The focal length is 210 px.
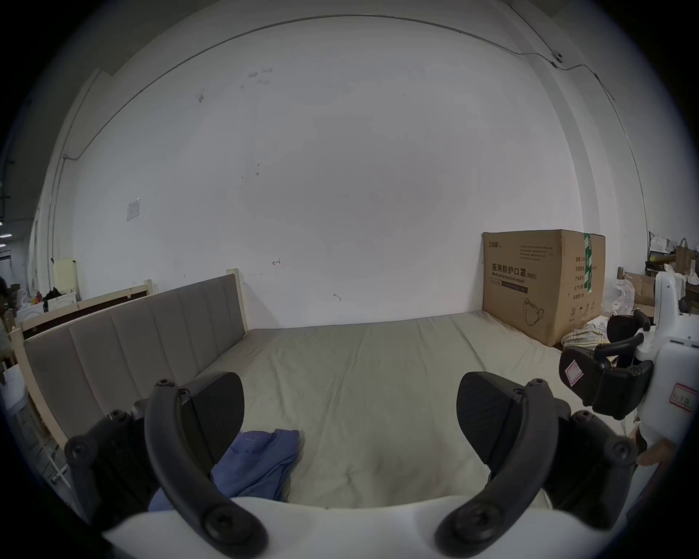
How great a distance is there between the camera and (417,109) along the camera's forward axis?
0.964m

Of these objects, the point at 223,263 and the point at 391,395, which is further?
the point at 223,263

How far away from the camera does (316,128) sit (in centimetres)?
99.6

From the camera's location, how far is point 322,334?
3.408ft

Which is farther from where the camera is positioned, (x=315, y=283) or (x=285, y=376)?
(x=315, y=283)

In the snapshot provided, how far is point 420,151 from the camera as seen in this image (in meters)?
1.020

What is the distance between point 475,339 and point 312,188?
3.684 ft

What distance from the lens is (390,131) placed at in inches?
39.32

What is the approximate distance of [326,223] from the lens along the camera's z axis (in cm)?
109.3

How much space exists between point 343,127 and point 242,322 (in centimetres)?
128.7

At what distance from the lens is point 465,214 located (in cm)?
108.4

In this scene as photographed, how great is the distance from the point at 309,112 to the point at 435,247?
3.684 feet

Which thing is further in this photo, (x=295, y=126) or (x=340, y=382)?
(x=295, y=126)

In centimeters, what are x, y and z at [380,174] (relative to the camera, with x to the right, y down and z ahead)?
(17.0, -59.4, 105.0)

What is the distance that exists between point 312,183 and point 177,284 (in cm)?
115.0

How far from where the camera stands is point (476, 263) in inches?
44.63

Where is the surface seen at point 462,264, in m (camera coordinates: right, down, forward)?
(0.679, -0.098, 1.134)

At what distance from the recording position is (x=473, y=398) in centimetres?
7.2

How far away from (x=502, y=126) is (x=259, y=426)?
6.752 feet

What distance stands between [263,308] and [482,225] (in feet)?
4.730

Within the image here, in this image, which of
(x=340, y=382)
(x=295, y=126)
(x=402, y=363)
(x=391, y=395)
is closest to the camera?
(x=391, y=395)

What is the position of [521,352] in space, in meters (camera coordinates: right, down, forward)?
(0.682, 0.285, 0.607)

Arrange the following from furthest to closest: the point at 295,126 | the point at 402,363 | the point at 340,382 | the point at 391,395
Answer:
the point at 295,126
the point at 402,363
the point at 340,382
the point at 391,395
